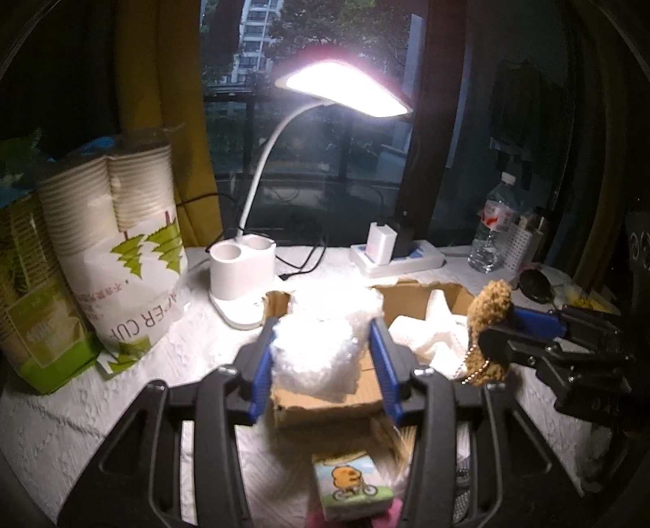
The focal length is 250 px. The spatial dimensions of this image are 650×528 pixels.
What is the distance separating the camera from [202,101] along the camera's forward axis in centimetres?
26.5

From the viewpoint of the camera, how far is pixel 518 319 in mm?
134

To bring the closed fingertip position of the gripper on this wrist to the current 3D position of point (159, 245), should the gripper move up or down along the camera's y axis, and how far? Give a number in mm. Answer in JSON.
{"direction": "up", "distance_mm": 52}

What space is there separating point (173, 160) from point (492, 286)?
40.2cm

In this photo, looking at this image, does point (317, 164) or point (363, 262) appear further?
point (317, 164)

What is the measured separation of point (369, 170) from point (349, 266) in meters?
0.22

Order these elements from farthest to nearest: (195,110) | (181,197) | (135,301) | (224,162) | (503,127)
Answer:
1. (503,127)
2. (224,162)
3. (181,197)
4. (195,110)
5. (135,301)

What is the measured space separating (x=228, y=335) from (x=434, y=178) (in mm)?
516

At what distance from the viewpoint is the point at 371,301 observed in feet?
0.40

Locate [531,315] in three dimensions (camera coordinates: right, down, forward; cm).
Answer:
(14.7, 3.8, 12.7)

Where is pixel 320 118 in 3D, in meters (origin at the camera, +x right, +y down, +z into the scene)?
(-0.004, -0.269, 0.412)

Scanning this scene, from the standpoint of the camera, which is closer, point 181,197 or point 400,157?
point 181,197

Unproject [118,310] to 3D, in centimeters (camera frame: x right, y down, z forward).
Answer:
(-19.5, 4.6, 17.5)

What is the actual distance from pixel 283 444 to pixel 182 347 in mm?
155

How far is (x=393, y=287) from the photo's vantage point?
279mm

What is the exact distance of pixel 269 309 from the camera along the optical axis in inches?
9.20

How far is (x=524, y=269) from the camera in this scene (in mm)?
474

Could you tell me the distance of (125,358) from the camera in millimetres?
196

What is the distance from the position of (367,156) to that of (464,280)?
32.4cm

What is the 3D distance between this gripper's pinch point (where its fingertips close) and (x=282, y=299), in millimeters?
126

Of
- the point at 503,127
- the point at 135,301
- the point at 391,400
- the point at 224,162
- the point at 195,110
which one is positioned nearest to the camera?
the point at 391,400

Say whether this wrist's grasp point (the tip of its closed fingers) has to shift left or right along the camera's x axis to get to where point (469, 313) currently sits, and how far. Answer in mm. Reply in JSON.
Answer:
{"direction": "right", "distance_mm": 95}

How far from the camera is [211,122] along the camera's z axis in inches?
14.36

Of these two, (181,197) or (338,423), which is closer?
(338,423)

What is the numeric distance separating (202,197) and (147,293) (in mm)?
206

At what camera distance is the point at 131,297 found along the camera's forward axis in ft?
0.60

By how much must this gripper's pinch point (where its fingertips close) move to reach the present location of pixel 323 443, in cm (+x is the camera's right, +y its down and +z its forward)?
(0.1, 12.5, 4.7)
